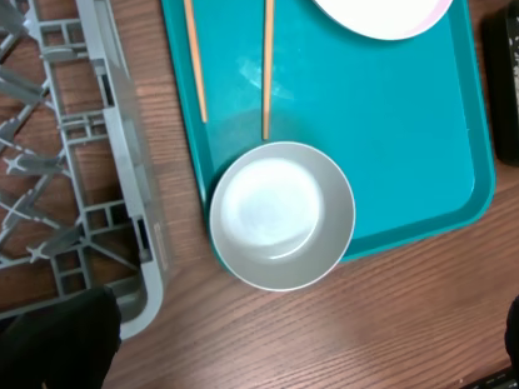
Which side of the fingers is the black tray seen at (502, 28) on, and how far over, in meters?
Best guess: 0.196 m to the right.
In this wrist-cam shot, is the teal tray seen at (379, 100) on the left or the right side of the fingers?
Hmm, right.
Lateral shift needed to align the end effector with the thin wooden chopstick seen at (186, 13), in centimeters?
Around 10.9 cm to the left.
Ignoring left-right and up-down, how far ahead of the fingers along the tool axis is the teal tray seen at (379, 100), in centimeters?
32.3 cm from the fingertips.
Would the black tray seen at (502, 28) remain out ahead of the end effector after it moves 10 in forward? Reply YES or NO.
YES
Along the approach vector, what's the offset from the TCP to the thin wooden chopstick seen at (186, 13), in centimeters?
29.4 cm in the pointing direction.
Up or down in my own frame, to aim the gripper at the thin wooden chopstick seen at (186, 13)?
It's up.
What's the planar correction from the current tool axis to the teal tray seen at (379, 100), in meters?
Go 0.064 m to the right and 0.050 m down.
